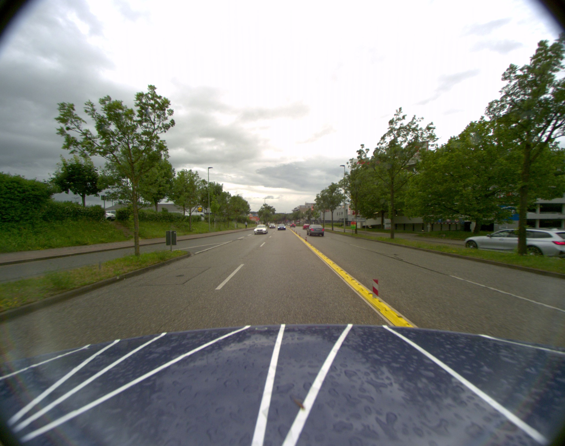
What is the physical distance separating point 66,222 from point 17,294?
45.6 ft

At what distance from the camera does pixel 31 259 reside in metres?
8.44

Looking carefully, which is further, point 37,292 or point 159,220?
point 159,220

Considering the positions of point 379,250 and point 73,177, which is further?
point 73,177

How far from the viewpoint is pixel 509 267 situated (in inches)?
289

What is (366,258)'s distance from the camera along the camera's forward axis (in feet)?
30.7

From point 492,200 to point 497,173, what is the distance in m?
3.00

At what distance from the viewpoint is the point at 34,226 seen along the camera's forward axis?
456 inches

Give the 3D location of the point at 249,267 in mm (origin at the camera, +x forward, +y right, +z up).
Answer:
(7585, -1288, -1629)

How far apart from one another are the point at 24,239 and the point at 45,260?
440cm

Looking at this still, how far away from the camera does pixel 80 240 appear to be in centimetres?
1303

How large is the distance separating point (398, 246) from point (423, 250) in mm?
2336

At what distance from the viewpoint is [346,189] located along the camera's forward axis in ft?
90.7

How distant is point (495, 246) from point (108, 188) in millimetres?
26366

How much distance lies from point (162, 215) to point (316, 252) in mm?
23057

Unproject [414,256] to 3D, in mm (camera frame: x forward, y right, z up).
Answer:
(10161, 6681, -1617)

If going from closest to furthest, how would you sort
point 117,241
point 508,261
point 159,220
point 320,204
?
1. point 508,261
2. point 117,241
3. point 159,220
4. point 320,204

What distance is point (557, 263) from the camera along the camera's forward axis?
7.04 m

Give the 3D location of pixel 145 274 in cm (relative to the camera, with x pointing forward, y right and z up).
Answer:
(705, -490, -174)

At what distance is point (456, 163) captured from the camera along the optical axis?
69.4 ft

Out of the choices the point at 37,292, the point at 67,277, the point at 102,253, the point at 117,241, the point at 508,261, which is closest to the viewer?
the point at 37,292

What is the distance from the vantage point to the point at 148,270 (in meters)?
7.21

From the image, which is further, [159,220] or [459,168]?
[159,220]
